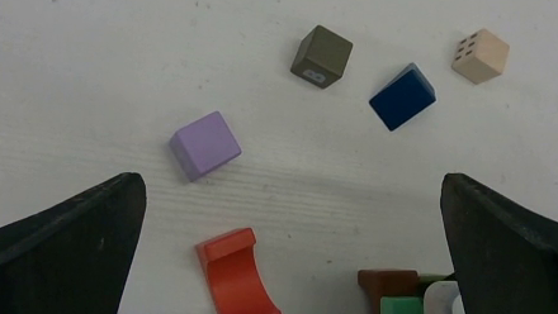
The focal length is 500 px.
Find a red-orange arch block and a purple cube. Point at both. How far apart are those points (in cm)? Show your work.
Red-orange arch block: at (249, 313), depth: about 28.5 cm
Purple cube: at (203, 144), depth: about 28.5 cm
Gap across the image: about 10.1 cm
Depth gap = 28.5 - 28.5 = 0.0 cm
Distance = sqrt(gap across the image^2 + depth gap^2) = sqrt(10.1^2 + 0.0^2) = 10.1 cm
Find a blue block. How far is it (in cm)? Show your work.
Position in the image: (410, 94)
Opposite edges: (378, 115), (426, 80)
Apparent span = sqrt((426 - 378)^2 + (115 - 80)^2) = 59 px
Actual span: about 4.4 cm
Depth = focal length * actual span / apparent span = 500 * 4.4 / 59 = 37.3 cm
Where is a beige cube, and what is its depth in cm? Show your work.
Position in the image: (480, 58)
Opposite edges: (466, 78), (495, 36)
Apparent span = sqrt((495 - 466)^2 + (78 - 36)^2) = 51 px
Actual span: about 4.0 cm
Depth = focal length * actual span / apparent span = 500 * 4.0 / 51 = 39.2 cm
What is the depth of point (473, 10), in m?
0.436
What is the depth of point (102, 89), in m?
0.298
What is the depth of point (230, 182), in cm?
31.6
